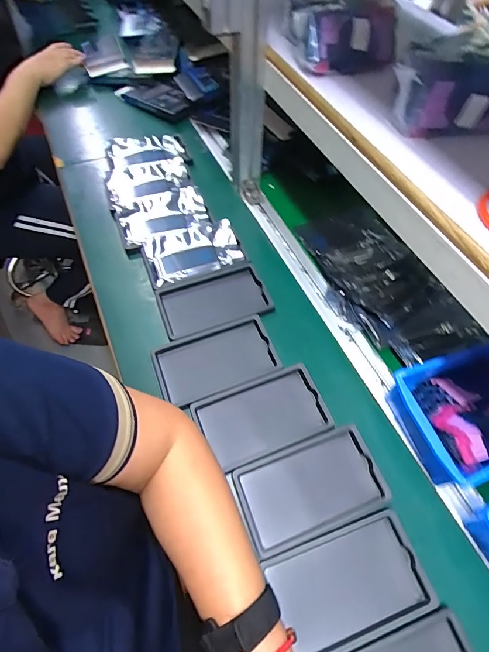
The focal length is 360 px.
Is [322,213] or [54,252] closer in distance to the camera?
[322,213]

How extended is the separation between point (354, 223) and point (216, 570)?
0.577m

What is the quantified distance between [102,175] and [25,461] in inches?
23.73

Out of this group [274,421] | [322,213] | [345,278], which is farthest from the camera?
[322,213]

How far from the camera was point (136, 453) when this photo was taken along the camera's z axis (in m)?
0.304

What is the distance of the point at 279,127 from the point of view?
2.147 ft

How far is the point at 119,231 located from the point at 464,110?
0.505 meters

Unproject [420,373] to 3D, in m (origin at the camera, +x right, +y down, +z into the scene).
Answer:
(0.210, 0.056, 0.433)

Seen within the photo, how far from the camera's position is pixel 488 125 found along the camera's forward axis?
38.1 centimetres

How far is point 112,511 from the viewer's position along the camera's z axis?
0.897 ft

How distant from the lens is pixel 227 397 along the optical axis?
466 mm

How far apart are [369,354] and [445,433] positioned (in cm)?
13.6

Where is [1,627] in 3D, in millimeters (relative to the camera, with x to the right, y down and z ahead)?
(-112, 139, 168)

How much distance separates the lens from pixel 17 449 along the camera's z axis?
0.211m

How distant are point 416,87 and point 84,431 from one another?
0.437 metres

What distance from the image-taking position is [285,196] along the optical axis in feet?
2.286

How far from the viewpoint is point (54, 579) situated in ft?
0.700

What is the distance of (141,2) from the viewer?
0.934 m

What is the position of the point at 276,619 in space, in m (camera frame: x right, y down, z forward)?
(0.026, 0.237, 0.294)

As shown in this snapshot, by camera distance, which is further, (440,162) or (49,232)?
(49,232)

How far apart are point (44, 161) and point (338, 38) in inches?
35.04

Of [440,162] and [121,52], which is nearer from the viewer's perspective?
[440,162]

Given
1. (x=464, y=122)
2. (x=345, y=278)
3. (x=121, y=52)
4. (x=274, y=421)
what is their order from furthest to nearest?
1. (x=121, y=52)
2. (x=345, y=278)
3. (x=274, y=421)
4. (x=464, y=122)
